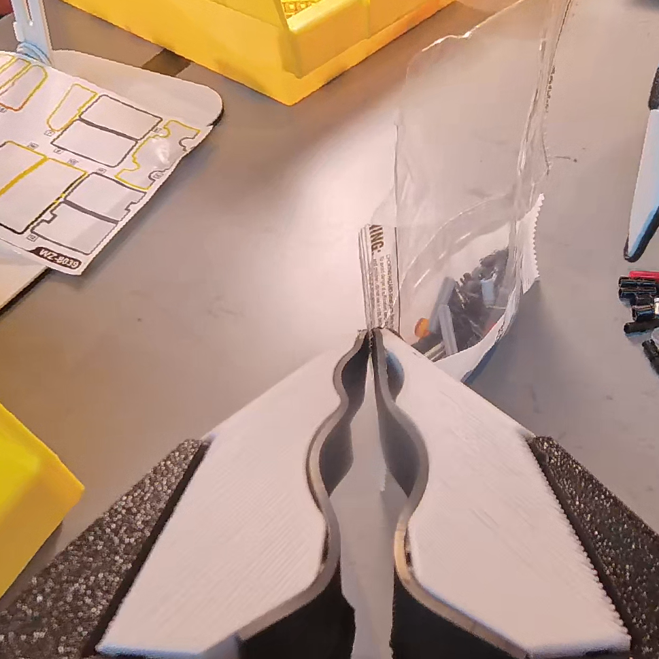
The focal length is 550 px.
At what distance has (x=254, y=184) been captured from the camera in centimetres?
32.8

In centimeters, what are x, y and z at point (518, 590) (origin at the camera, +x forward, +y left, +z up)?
(6.5, -2.5, -3.4)

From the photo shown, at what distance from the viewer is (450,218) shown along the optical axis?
15.5 centimetres

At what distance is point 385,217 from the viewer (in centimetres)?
27.5

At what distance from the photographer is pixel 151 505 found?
8.3 cm

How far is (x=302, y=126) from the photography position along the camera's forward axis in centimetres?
36.2

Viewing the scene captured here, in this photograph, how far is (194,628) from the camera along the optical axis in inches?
2.51

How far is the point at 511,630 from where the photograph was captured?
0.198 feet

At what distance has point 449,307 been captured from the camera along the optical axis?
0.166m

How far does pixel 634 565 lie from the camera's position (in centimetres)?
6.7

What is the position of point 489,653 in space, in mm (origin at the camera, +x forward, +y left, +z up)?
(60, -19, -39)

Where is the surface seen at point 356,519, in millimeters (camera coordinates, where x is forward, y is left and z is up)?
(196, -11, -72)
